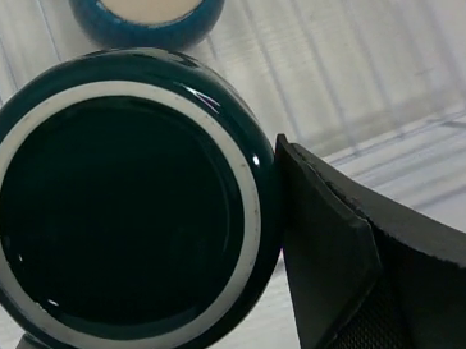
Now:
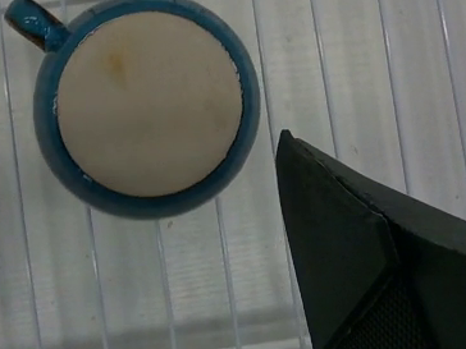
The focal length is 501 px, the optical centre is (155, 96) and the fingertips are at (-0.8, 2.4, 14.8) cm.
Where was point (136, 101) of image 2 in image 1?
out of view
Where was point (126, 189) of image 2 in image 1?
[145, 20]
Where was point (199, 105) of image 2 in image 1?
out of view
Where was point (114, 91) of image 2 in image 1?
out of view
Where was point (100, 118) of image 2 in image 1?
out of view
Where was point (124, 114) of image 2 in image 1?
out of view
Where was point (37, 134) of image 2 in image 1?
[74, 8]
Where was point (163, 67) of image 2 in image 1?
out of view
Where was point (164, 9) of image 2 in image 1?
out of view
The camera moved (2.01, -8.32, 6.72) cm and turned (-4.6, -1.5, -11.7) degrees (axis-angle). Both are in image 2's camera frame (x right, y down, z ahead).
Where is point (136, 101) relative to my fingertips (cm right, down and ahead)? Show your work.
In image 1: out of view, so can't triangulate
Depth by eye ≈ 16.4 cm
Right of the camera = (x − centre x) × depth / focal length = (136 − 155) × 16.4 / 501 = -0.6 cm
Down from the camera = (y − centre y) × depth / focal length = (101 − 96) × 16.4 / 501 = 0.2 cm
From the fingertips = (right, down, depth) − fingertips = (-0.6, 0.2, 16.4) − (-0.8, 2.4, 14.8) = (0.2, -2.2, 1.6) cm
Between the fingers? no
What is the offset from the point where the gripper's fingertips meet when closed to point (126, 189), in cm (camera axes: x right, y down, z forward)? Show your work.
In image 1: (145, 20)
Lens distortion: small
Without the rotation = (145, 20) rotated by (4.6, 1.5, 11.7) degrees = (178, -21)
Disparity in y = -21 − 189 = -210 px
Pixels from centre = -21 − 96 = -117 px
Depth = (focal length × move down − pixels from centre × move ahead) / disparity = (501 × (-8.32) − (-117) × 6.72) / (-210) = (-4168.32 − (-786.24)) / (-210) = -3382.08 / (-210) = 16.1 cm
Right of the camera = (x − centre x) × depth / focal length = (126 − 155) × 16.1 / 501 = -0.9 cm
Down from the camera = (y − centre y) × depth / focal length = (189 − 96) × 16.1 / 501 = 3.0 cm
From the fingertips = (right, down, depth) − fingertips = (-0.9, 3.0, 16.1) − (-0.8, 2.4, 14.8) = (-0.1, 0.6, 1.3) cm
Between the fingers? maybe
